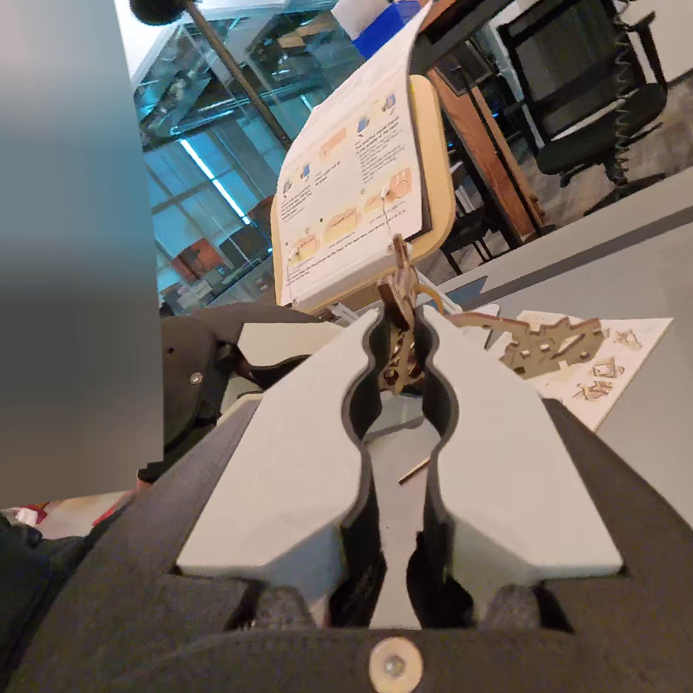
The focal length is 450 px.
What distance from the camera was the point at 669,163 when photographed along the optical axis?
2.323m

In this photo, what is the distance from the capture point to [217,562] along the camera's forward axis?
2.59 inches

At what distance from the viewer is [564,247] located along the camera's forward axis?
66.3 centimetres

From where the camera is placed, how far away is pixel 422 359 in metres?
0.127

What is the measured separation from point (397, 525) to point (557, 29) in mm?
2365

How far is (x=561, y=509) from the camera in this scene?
67 millimetres

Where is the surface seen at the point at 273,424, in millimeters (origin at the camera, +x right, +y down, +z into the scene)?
(-13, 15, 89)

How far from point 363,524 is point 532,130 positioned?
2.530 m

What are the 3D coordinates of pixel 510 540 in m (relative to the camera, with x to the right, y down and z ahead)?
(0.025, 0.029, 0.064)

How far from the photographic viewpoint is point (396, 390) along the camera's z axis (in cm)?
15.7

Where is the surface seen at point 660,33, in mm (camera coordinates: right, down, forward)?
(2504, -2463, 3304)

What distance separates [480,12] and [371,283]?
1.475 meters

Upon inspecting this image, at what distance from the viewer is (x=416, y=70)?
1700 mm

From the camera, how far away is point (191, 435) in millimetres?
208

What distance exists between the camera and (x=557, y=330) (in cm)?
16.7
